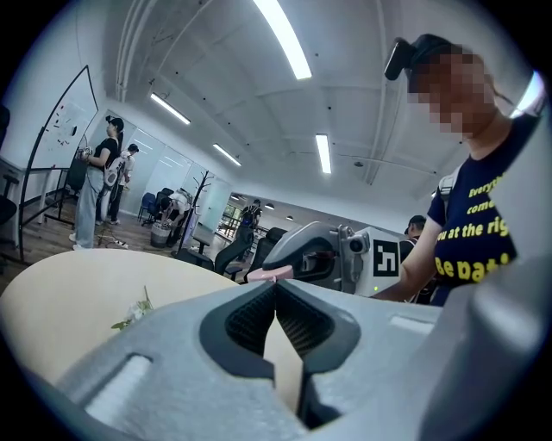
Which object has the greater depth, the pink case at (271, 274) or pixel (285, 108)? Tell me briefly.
Pixel (285, 108), it's more distant.
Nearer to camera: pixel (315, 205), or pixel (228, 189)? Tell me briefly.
Pretty sure it's pixel (315, 205).
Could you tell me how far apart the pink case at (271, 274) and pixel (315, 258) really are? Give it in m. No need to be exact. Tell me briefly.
About 0.1 m.
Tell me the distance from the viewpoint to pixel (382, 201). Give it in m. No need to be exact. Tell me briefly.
3.2 m or so.
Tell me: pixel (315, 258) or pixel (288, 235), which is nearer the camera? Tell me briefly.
It looks like pixel (288, 235) is nearer.
